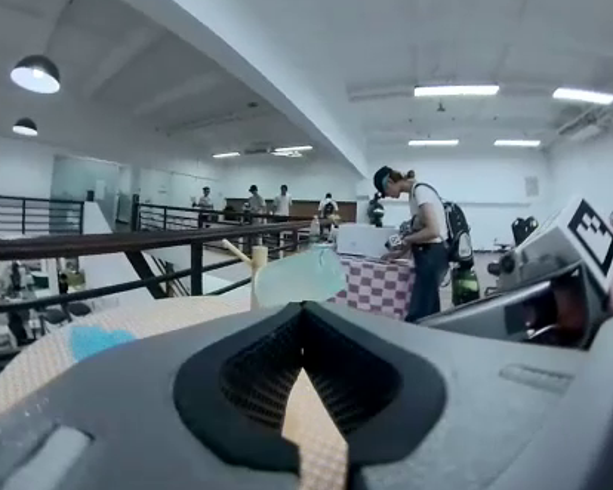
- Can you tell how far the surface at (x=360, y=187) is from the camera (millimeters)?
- 6227 mm
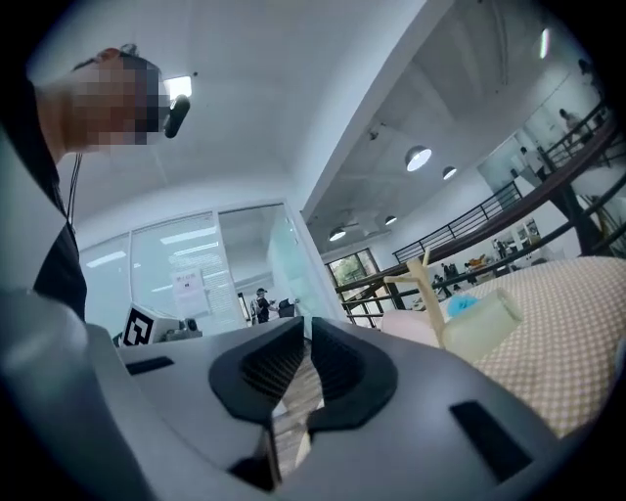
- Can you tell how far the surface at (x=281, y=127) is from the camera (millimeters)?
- 2006 mm
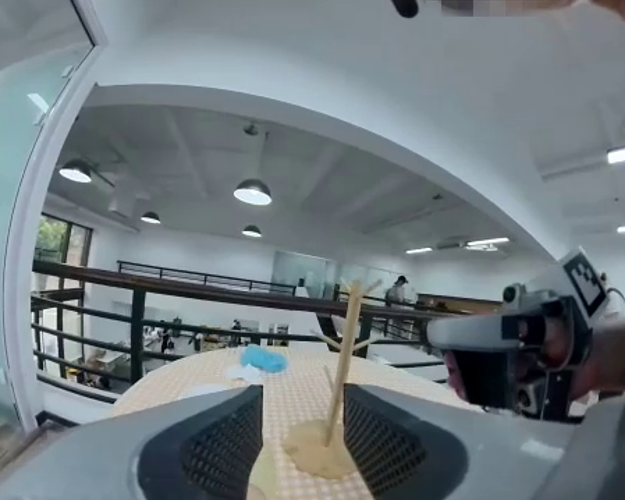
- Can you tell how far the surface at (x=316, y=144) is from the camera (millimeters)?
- 3801 mm
